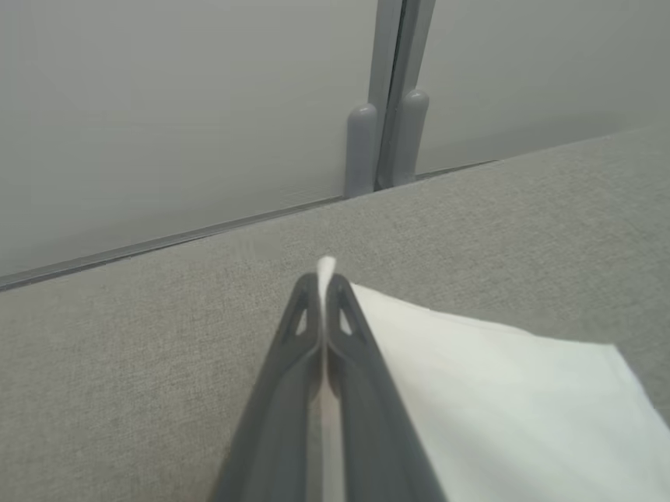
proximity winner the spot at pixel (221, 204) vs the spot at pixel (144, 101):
the spot at pixel (144, 101)
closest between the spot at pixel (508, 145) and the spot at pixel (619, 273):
the spot at pixel (619, 273)
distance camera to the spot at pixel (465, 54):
48.1 centimeters
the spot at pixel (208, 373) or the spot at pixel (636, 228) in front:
the spot at pixel (208, 373)
